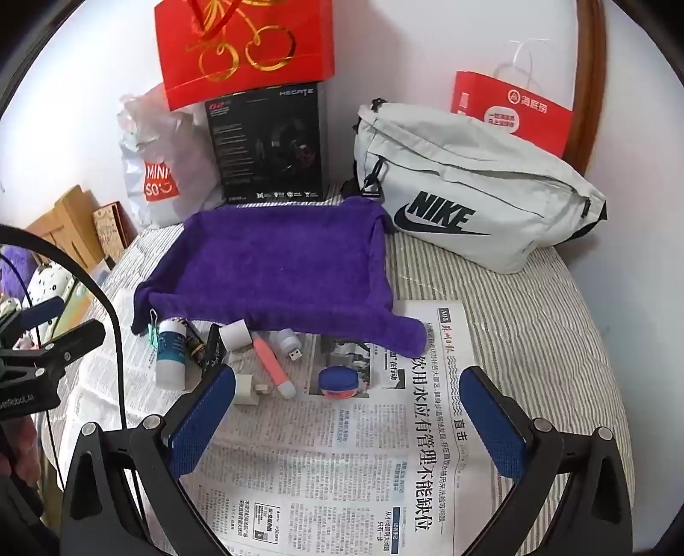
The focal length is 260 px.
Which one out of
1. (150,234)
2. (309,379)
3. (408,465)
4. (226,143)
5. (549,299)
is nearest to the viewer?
(408,465)

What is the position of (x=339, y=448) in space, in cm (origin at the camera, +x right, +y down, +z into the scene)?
(-0.8, 13.7, 20.2)

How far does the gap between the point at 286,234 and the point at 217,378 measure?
1.149 ft

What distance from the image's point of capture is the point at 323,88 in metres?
0.36

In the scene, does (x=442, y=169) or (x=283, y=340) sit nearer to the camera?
(x=283, y=340)

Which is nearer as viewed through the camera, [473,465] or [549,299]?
[473,465]

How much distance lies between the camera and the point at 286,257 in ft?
1.23

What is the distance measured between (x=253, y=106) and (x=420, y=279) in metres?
0.39

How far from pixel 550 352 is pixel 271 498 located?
35.8 cm

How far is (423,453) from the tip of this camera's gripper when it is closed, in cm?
13.6

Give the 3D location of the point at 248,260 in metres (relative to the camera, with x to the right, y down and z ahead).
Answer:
(-0.149, -0.046, 0.374)

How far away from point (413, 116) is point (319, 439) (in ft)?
1.37

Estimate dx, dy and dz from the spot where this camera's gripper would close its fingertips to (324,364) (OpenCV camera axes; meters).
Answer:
(-0.026, 0.040, 0.141)

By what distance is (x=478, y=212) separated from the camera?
307mm

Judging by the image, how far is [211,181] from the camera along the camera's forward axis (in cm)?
44.8

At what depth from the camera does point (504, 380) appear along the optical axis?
0.25 metres

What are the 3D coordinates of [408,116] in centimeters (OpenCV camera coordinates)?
(8.6, -25.3, 31.2)

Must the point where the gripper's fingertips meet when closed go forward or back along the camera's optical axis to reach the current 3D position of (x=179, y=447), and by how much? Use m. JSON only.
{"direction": "back", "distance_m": 0.074}

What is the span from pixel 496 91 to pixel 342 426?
525mm

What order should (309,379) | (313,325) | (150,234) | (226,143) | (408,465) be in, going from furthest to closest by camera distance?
(150,234), (226,143), (313,325), (309,379), (408,465)

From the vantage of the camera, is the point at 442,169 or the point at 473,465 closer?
the point at 473,465

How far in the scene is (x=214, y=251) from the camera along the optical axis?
15.40 inches

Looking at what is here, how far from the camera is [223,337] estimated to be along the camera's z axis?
10.14 inches

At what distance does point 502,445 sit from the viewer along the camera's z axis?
0.07m

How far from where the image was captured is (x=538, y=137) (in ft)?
1.08

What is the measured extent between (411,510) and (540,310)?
31.5 centimetres

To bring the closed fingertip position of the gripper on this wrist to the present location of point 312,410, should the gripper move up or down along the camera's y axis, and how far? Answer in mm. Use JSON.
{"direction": "down", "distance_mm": 79}
